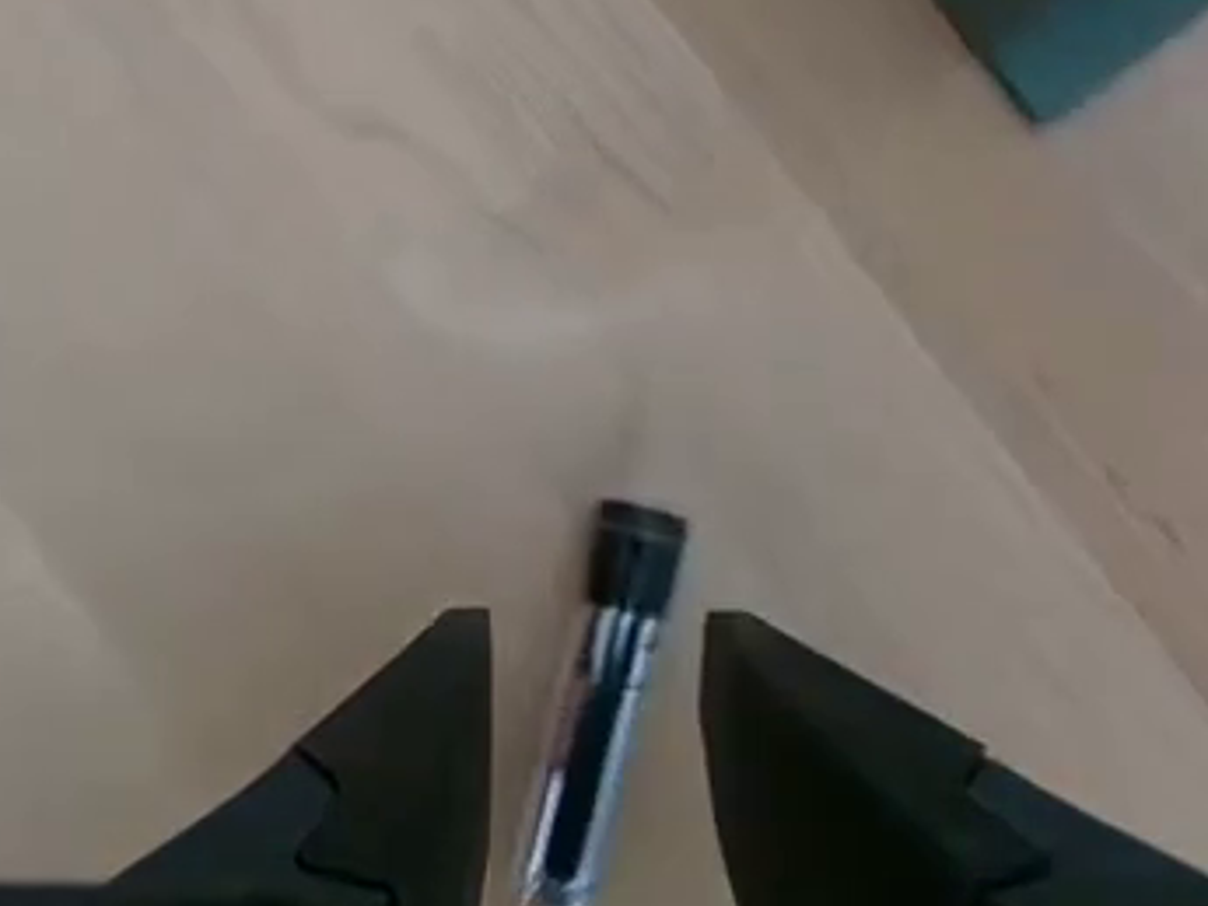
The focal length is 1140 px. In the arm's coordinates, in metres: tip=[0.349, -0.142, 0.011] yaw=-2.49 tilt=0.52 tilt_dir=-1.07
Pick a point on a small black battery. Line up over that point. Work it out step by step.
Small black battery: at (604, 687)
Spot straight below the gripper: (594, 642)
Offset right in the picture ≈ 0.001 m
Offset up in the picture ≈ -0.005 m
Picture right, in the arm's axes = (cos(yaw), sin(yaw)) = (cos(-2.49), sin(-2.49)) = (-0.795, -0.606)
Picture up, in the arm's axes = (-sin(yaw), cos(yaw)) = (0.606, -0.795)
Move = offset right × picture right + offset up × picture up = 0.001 × (-0.795, -0.606) + (-0.005) × (0.606, -0.795) = (-0.004, 0.003) m
Goal = tip + move = (0.349, -0.142) + (-0.004, 0.003) = (0.345, -0.139) m
Length of the move = √((-0.004)² + 0.003²) = 0.005 m
Lined up before moving (within 0.02 m)? 0.005 < 0.02, so yes
